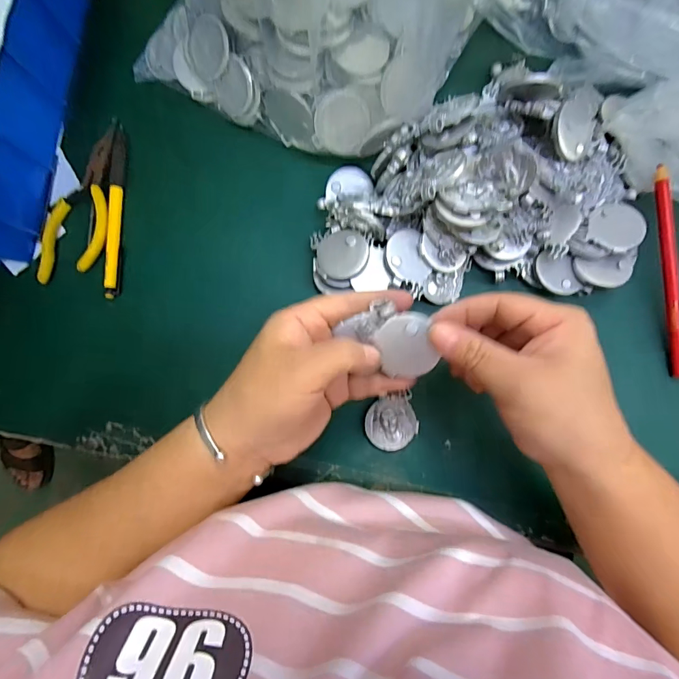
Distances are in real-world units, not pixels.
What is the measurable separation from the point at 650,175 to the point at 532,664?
332 mm

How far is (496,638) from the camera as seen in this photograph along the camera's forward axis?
170 mm

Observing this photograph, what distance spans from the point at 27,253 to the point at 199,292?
139 mm

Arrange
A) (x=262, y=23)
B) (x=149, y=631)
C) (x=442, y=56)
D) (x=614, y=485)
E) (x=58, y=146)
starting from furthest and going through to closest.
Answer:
(x=58, y=146) > (x=442, y=56) > (x=262, y=23) > (x=614, y=485) > (x=149, y=631)

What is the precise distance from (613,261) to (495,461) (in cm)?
17.5

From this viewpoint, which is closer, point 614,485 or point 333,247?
point 614,485

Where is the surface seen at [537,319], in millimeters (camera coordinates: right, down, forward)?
(104, -10, 210)

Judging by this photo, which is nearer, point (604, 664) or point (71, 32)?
point (604, 664)

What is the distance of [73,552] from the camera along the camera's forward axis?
210 millimetres

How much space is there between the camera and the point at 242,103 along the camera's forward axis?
30.8 centimetres

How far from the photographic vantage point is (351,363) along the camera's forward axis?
0.694 ft

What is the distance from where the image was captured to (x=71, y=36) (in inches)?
12.65

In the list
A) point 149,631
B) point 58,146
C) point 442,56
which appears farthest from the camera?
point 58,146

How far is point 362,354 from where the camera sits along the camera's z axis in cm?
22.2

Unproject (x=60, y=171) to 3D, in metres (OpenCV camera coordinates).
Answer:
(-0.232, -0.140, 0.332)

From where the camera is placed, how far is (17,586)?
203mm

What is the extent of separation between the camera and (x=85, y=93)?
0.332 meters

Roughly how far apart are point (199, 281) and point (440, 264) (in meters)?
0.196

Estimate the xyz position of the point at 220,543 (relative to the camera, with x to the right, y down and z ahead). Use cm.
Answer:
(-5.7, 9.7, 19.0)

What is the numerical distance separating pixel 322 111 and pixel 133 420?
0.274 metres

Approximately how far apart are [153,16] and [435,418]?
1.372ft

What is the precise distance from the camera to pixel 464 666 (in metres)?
0.160
